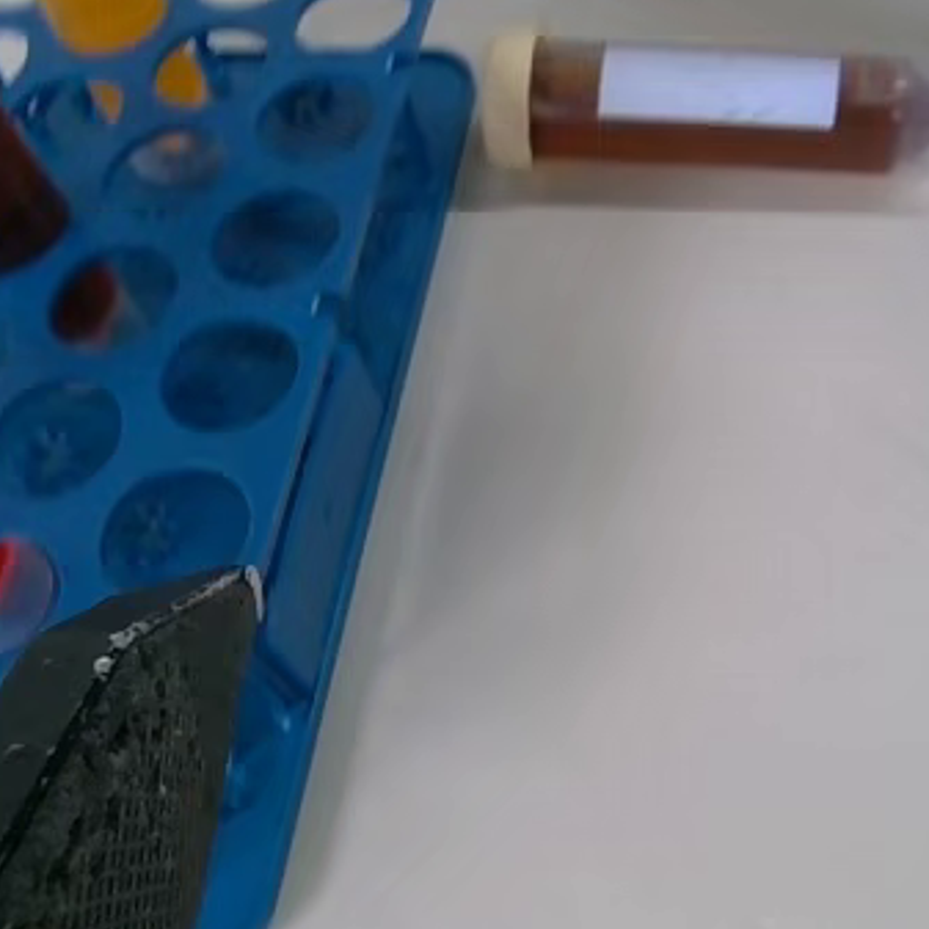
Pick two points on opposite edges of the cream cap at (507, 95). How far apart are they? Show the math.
Physical size ≈ 3.3 cm
Edges: (503, 166), (512, 32)
Size in the image = √((512 − 503)² + (166 − 32)²) = 134 px
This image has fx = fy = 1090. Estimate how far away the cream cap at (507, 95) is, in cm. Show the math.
Depth = focal length × physical size / size in the image = 1090 × 3.3 / 134 = 26.8 cm
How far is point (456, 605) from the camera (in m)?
0.231
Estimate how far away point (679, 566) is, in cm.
22.8
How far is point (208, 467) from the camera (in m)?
0.203
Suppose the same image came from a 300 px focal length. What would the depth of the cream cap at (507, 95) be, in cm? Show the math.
Depth = focal length × physical size / size in the image = 300 × 3.3 / 134 = 7.4 cm
